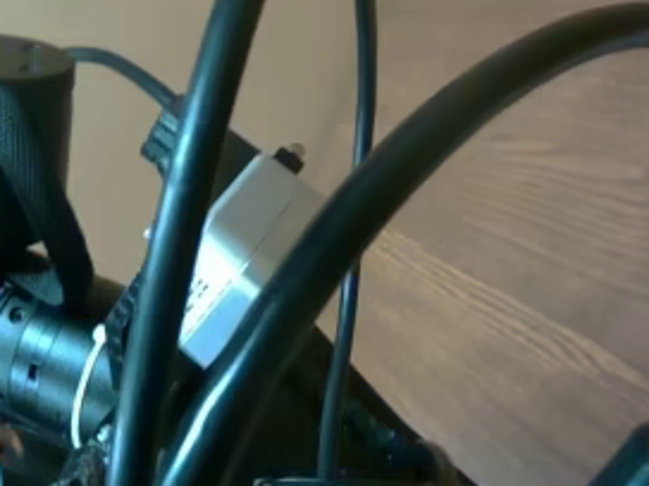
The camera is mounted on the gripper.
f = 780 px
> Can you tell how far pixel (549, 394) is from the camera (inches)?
Roughly 23.0 inches.
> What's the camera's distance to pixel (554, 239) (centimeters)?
62.7 centimeters.
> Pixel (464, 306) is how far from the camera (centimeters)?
Roughly 68.5 centimeters.
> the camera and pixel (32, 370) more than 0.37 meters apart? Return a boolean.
False
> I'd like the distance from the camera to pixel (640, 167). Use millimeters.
The depth is 584 millimeters.
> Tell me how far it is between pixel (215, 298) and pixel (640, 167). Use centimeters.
Looks like 46.4 centimeters.
